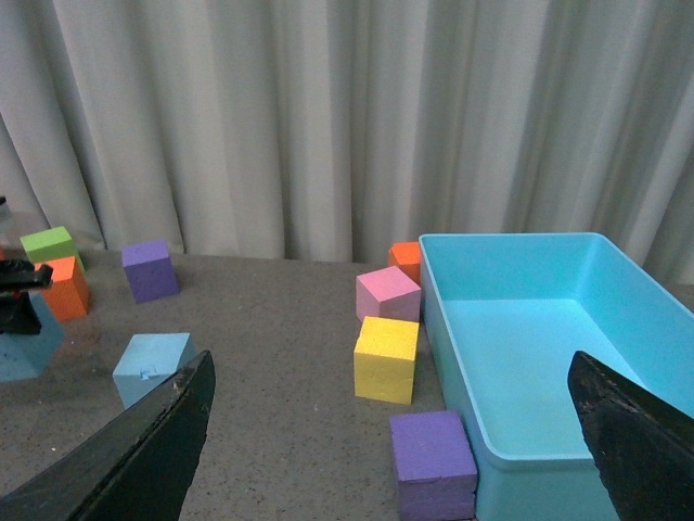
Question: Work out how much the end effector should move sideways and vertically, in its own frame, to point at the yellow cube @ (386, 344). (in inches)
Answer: Right by 1.2 in, then down by 8.3 in

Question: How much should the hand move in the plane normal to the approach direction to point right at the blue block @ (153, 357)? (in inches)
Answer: Left by 7.8 in, then down by 8.5 in

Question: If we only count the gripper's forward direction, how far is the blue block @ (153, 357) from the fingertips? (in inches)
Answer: 9.4 in

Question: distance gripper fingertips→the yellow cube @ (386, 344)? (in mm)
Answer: 332 mm

